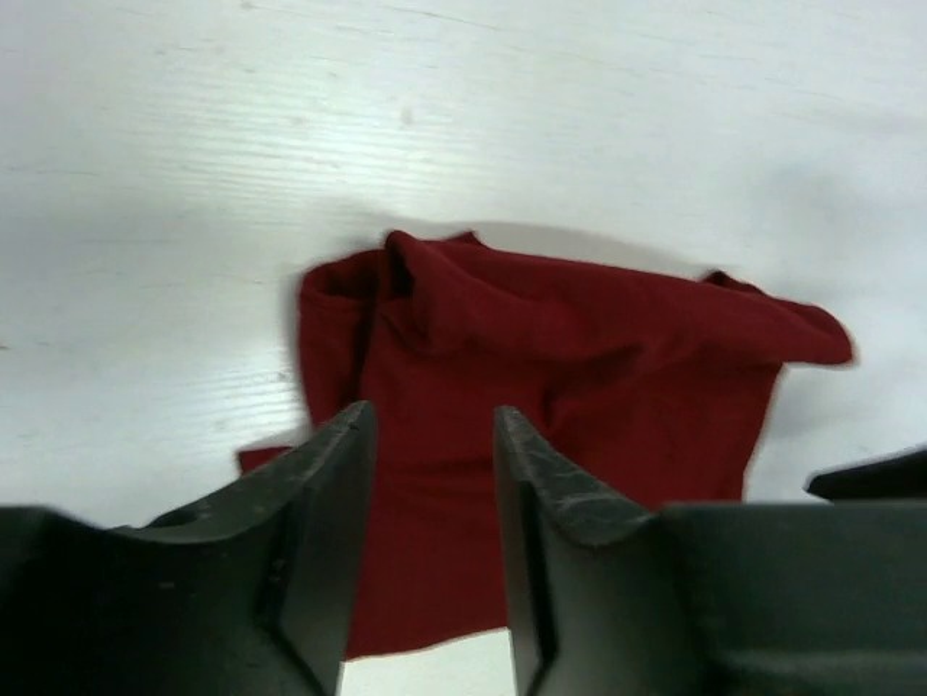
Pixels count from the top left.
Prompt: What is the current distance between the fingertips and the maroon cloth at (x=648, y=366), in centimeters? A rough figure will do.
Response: About 13 centimeters

